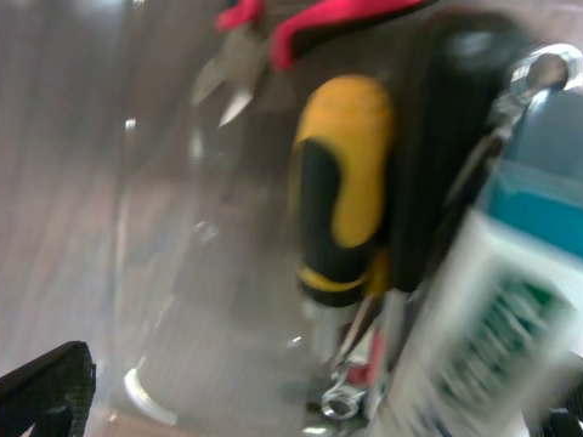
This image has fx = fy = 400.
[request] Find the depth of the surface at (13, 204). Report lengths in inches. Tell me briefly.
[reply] From the viewpoint of this photo, the surface at (13, 204) is 6.8 in away.
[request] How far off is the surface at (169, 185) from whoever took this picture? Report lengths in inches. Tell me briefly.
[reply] The surface at (169, 185) appears at a camera distance of 6.2 in.
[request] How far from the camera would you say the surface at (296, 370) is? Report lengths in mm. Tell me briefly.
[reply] The surface at (296, 370) sits 188 mm from the camera.
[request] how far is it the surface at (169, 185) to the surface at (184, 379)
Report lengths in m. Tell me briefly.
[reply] The Euclidean distance from the surface at (169, 185) to the surface at (184, 379) measures 0.105 m.
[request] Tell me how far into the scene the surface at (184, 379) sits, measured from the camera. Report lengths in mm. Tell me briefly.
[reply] Looking through the camera, the surface at (184, 379) is about 202 mm away.
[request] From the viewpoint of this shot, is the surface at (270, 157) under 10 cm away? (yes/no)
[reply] no
